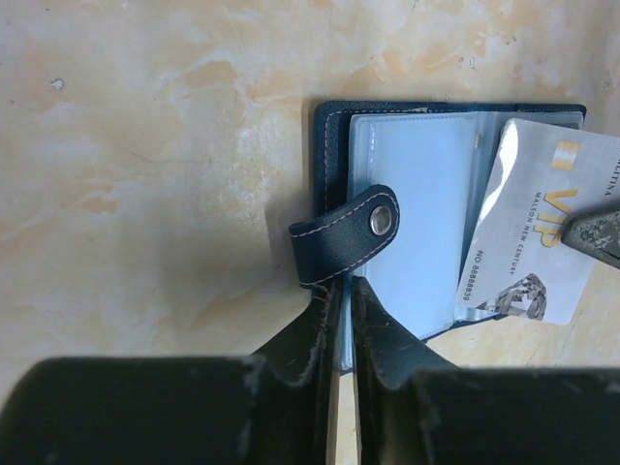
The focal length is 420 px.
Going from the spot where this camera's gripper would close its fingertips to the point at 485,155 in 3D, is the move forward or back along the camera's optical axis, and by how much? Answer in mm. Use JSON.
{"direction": "forward", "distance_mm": 21}

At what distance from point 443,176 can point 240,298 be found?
9.0 centimetres

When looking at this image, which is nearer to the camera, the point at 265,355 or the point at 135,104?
the point at 265,355

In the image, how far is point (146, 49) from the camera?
108mm

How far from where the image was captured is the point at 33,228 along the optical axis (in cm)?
10.6

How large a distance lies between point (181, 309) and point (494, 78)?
0.154m

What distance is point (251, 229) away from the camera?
134 mm

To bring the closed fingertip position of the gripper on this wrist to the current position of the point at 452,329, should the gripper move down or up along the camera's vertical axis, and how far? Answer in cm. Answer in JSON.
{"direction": "down", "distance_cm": 2.8}

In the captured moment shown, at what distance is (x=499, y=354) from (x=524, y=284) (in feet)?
0.222

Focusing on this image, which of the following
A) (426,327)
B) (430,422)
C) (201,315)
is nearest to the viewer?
(430,422)

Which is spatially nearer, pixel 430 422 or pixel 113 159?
pixel 430 422

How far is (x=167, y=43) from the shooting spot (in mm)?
110

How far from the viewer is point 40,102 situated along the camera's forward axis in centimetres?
10.0

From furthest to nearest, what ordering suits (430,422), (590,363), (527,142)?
1. (590,363)
2. (527,142)
3. (430,422)

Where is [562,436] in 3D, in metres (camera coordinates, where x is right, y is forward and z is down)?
(0.018, 0.028, 0.015)

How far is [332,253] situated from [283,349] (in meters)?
0.049

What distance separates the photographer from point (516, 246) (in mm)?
176

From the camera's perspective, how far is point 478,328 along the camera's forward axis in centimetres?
21.2

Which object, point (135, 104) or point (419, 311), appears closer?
point (135, 104)

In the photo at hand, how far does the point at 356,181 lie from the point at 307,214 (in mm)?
20

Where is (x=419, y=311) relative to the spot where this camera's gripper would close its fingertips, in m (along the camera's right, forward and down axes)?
(0.034, 0.027, 0.014)

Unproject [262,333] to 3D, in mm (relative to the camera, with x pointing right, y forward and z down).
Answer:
(-16, 146, 35)

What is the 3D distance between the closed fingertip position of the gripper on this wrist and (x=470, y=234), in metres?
0.068

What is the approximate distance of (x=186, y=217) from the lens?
12.3 centimetres

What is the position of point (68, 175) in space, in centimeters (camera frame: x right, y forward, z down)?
(-5.9, 10.7, -1.4)

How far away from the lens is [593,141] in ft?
0.506

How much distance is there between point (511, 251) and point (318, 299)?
104 millimetres
